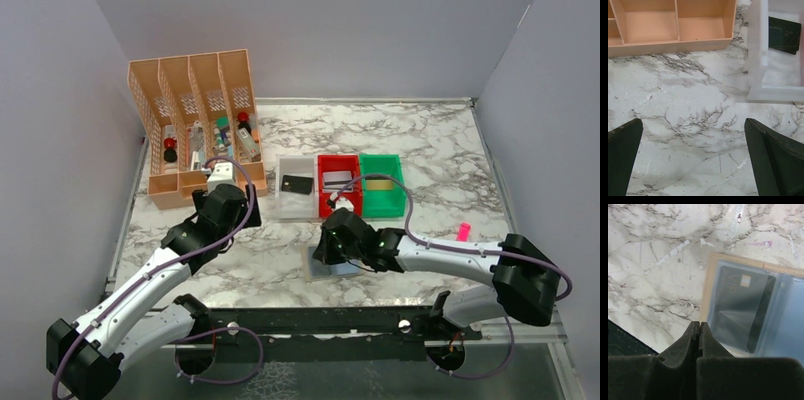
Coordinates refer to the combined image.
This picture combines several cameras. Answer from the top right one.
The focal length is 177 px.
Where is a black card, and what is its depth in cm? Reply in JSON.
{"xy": [784, 34], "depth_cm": 31.6}
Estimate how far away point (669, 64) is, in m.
0.297
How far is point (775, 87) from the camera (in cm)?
26.2
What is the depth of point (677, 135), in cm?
28.8
